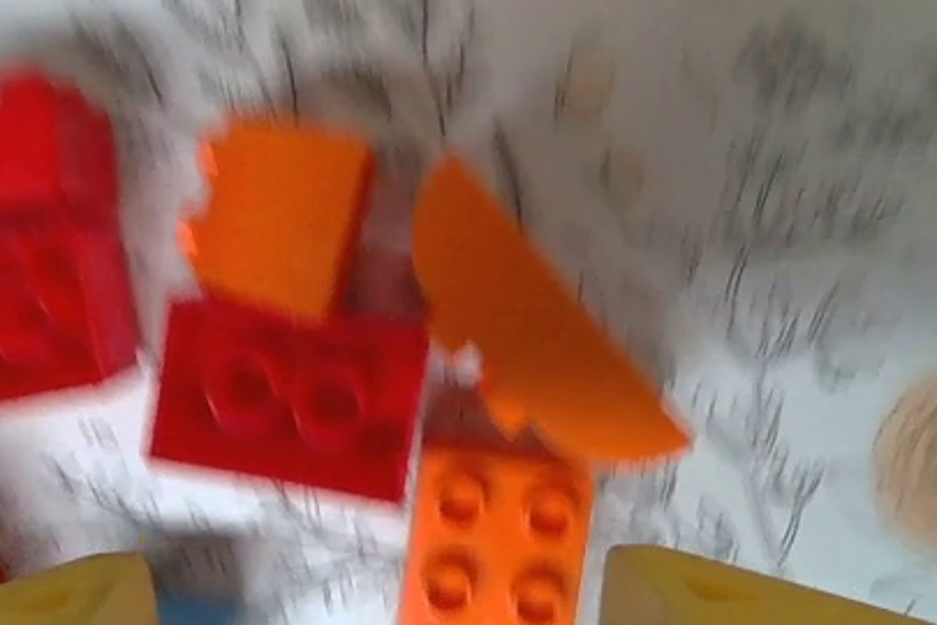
> Which side of the orange lego at (558,376) would I tap, left or right as seen in the image, to move it closer to the red lego at (271,396)?
right
> A crop window is centered on the orange lego at (558,376). To re-center it on the red lego at (271,396), which way should it slide, right or left?
left
